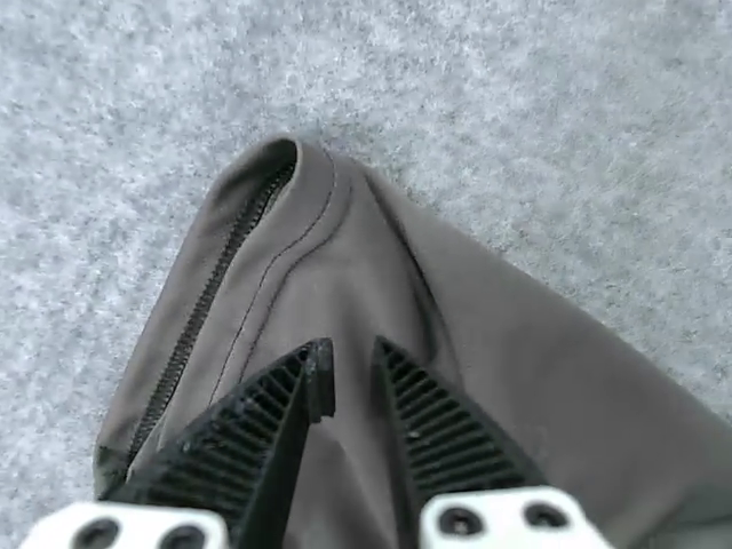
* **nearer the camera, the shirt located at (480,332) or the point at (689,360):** shirt located at (480,332)
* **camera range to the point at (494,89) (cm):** 16
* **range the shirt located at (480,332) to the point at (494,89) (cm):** 7
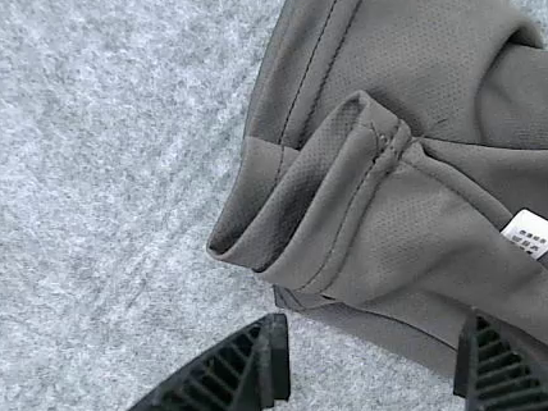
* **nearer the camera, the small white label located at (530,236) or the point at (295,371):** small white label located at (530,236)
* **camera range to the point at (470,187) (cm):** 17
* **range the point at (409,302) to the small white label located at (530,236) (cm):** 4
